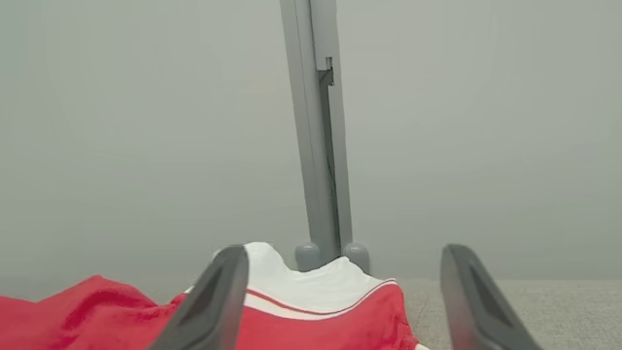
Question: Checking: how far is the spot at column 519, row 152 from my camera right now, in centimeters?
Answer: 60.8

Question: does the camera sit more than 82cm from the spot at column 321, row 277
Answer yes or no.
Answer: No

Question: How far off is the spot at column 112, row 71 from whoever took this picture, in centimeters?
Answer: 70.3

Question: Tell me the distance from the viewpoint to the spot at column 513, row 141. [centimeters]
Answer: 60.5

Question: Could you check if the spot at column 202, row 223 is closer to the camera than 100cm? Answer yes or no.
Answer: Yes

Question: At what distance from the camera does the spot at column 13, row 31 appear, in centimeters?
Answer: 71.6

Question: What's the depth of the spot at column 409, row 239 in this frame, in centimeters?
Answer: 68.4

